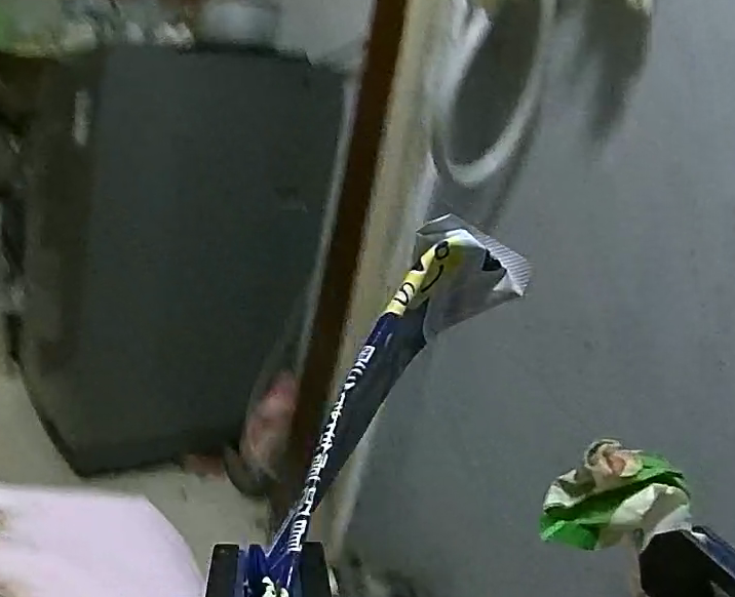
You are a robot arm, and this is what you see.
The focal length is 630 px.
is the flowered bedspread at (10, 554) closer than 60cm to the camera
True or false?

true

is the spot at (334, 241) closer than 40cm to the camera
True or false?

false

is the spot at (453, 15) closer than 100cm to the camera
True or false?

true

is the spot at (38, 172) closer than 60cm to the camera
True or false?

false

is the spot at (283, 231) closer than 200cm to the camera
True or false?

true

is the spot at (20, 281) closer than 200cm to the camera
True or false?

true

